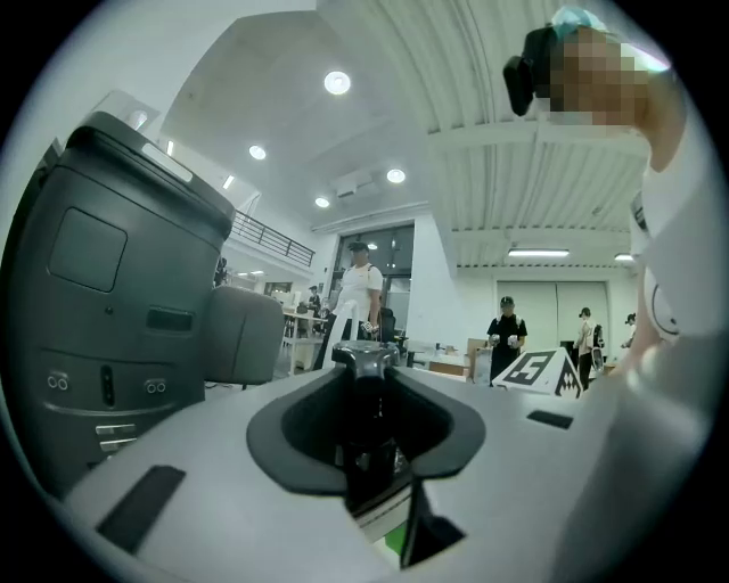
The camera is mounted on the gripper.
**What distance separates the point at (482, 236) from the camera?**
The point at (482, 236) sits about 2.70 metres away.

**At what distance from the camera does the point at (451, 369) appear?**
1.61 metres or so.

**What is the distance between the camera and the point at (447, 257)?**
I'd estimate 3.51 metres.

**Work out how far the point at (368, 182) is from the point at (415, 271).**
About 3.03 metres.

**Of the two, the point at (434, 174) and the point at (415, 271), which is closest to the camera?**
The point at (434, 174).

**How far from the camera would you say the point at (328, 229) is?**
The depth is 6.80 metres.

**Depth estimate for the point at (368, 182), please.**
I'd say 4.66 metres.

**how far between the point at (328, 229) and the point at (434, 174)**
Estimated: 5.77 metres.

